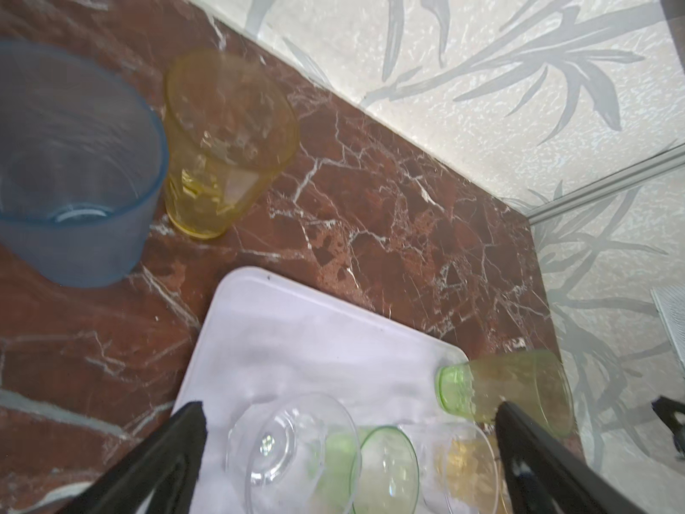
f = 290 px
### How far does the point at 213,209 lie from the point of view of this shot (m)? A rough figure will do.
Roughly 0.23 m from the viewpoint.

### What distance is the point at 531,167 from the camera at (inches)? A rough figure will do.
I'd say 26 in.

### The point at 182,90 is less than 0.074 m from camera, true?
No.

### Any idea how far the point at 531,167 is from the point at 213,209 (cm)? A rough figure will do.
Roughly 72 cm in a straight line.

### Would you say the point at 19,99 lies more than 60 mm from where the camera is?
Yes.

